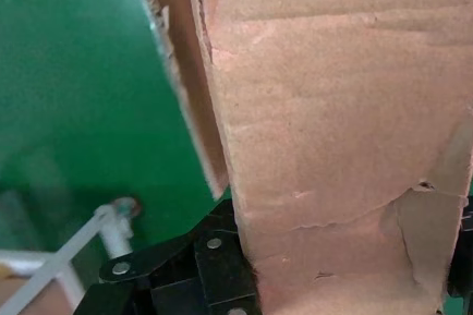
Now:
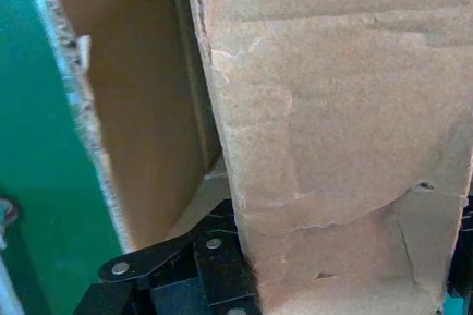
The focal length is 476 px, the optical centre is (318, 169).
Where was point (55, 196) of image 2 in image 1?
[167, 192]
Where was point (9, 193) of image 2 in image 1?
[133, 191]
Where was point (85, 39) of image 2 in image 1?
[168, 9]
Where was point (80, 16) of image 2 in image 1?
out of view
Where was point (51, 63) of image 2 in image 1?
[159, 77]
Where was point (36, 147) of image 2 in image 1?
[151, 150]
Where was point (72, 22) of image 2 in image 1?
out of view
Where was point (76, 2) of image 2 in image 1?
out of view
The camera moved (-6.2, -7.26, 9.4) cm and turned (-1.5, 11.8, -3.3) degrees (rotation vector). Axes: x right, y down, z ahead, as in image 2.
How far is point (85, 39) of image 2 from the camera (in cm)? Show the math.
Match in image 1: (168, 9)
Lens distortion: small
Without the rotation = (168, 9) rotated by (1.5, -11.8, 3.3) degrees = (60, -33)
Parallax in y = -33 − 39 = -72 px
Pixels from centre = -33 − 169 = -202 px
Depth = (focal length × move down − pixels from centre × move ahead) ÷ parallax = (476 × (-7.26) − (-202) × 9.4) ÷ (-72) = (-3455.76 − (-1898.8)) ÷ (-72) = -1556.96 ÷ (-72) = 21.6 cm
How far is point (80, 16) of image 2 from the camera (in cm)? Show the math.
Match in image 1: out of view, so can't triangulate
Depth ≈ 20.9 cm
